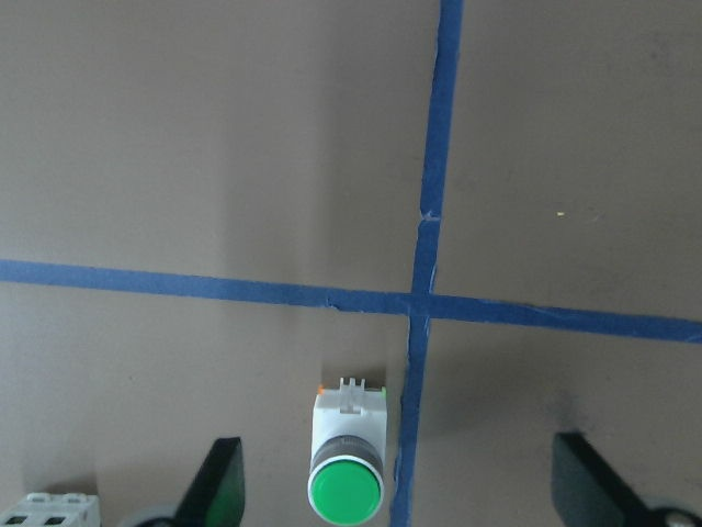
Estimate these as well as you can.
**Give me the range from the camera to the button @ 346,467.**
Approx. 17.7 cm.

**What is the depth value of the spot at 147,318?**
Approx. 23.3 cm.

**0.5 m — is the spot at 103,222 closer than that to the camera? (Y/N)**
Y.

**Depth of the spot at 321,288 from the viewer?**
Approx. 23.0 cm.

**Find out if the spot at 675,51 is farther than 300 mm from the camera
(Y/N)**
N.

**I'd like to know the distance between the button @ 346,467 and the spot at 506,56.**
Approx. 17.6 cm.

